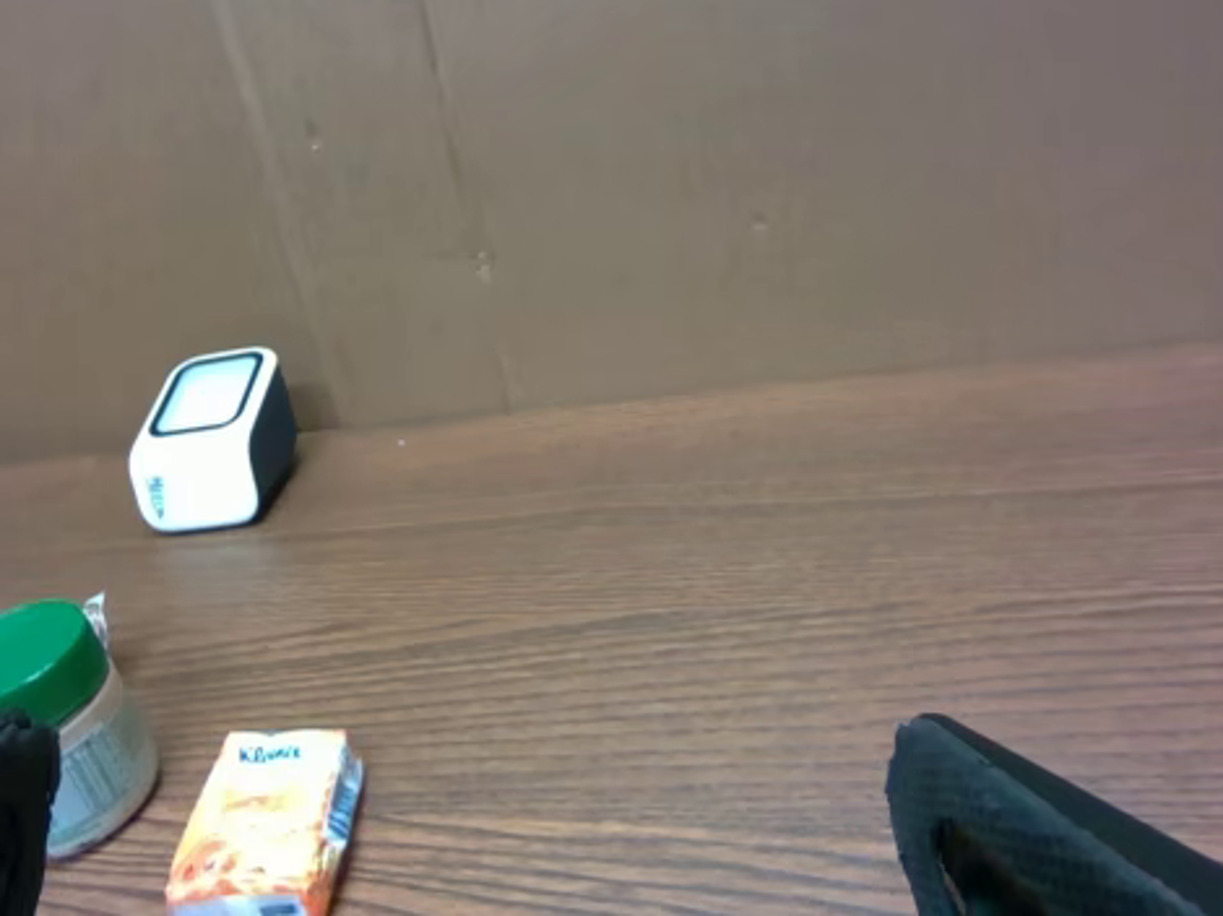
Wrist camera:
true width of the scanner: 11.7 cm
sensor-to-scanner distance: 55.9 cm
